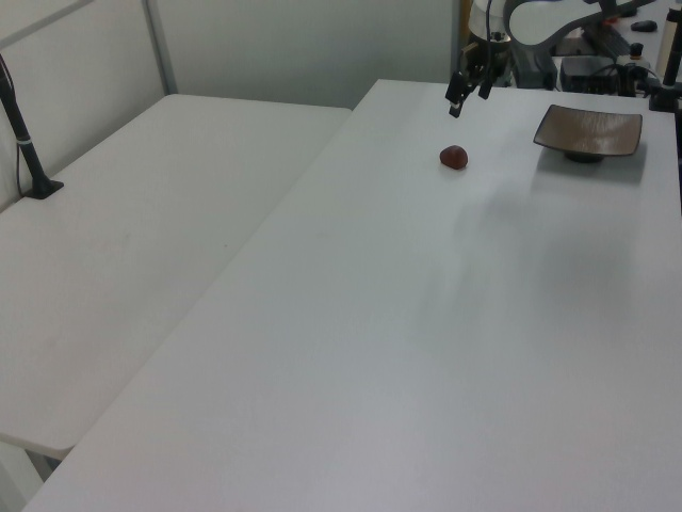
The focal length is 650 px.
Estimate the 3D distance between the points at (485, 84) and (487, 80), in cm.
1.1
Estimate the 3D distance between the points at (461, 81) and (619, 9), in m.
0.318
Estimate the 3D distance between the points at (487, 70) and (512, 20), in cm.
23.3
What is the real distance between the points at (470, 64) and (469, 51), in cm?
2.3
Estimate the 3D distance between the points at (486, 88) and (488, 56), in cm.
13.8
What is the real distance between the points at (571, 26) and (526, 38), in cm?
6.6
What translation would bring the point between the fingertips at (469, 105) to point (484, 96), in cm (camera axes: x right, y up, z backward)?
3.3, 2.1, -1.7
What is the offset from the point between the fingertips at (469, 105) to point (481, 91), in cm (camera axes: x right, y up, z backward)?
2.7, 3.2, -1.6
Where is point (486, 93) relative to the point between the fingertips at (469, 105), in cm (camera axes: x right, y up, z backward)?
3.6, 2.6, -0.8
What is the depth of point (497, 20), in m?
1.104
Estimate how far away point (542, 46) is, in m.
1.006
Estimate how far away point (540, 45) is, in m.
1.003
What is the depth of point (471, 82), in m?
1.223
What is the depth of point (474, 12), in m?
1.128
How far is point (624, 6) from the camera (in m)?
0.920
